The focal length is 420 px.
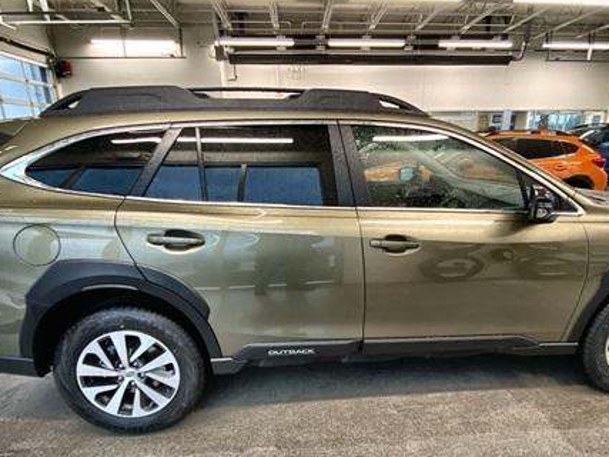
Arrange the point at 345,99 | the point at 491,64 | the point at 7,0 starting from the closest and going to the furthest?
the point at 345,99 → the point at 7,0 → the point at 491,64

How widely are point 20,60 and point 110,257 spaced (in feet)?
43.6

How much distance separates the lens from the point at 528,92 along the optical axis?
51.2 ft

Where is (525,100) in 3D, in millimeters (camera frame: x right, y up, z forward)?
(8199, 4685, 15655)

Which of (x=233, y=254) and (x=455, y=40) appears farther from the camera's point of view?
(x=455, y=40)

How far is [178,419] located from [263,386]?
56 centimetres

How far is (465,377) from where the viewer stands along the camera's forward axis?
251 cm

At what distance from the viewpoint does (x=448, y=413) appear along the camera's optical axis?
2.18 meters

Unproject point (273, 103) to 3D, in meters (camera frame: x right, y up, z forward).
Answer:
(-0.16, 0.63, 2.22)

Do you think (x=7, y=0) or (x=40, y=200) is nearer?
(x=40, y=200)

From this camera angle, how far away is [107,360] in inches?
79.3

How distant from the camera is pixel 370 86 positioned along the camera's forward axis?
15161mm

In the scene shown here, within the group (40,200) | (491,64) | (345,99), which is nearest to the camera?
(40,200)

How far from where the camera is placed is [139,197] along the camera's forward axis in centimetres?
196

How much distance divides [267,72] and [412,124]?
13.8 meters

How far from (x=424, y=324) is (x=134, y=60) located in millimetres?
14681

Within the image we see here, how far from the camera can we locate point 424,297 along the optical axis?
6.77ft

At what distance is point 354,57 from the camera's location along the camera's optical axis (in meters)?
13.9

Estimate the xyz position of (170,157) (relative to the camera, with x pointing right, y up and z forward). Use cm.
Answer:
(-62, 32, 203)

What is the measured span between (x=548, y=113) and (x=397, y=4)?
851 centimetres

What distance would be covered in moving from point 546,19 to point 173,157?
51.6ft

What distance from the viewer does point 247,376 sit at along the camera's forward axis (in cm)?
262

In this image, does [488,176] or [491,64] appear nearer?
[488,176]
